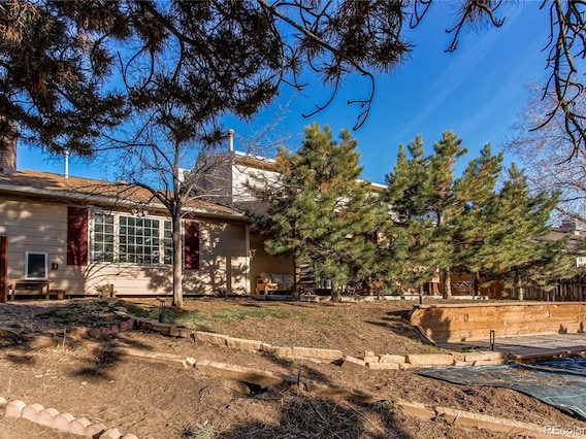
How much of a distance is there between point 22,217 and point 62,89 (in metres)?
6.59

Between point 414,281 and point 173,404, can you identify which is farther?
point 414,281

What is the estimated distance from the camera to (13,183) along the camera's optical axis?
353 inches

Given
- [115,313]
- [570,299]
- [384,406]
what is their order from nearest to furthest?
[384,406], [115,313], [570,299]

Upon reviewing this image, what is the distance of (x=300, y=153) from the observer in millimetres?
10502

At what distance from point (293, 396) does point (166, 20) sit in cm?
326

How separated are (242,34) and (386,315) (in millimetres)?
6608

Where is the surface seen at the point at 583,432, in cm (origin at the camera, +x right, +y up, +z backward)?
(256, -188, -393)

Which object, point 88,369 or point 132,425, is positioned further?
point 88,369

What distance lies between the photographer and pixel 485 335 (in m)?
10.4

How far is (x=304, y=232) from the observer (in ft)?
31.9

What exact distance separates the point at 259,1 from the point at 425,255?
8.70 meters

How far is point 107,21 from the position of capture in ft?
10.6

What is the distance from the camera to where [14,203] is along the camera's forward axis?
931 centimetres

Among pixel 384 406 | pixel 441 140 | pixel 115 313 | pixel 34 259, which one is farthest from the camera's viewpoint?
pixel 441 140

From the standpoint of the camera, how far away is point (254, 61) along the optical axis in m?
3.78

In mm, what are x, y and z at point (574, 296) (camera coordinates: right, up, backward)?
(10317, -2825, -16365)

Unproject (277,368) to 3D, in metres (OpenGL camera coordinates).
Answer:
(-0.17, -1.57, -4.59)

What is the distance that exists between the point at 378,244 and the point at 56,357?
774cm

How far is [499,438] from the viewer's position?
140 inches

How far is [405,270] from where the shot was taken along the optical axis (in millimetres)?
10527

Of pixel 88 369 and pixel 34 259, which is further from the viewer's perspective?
pixel 34 259

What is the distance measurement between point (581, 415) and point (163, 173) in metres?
7.56
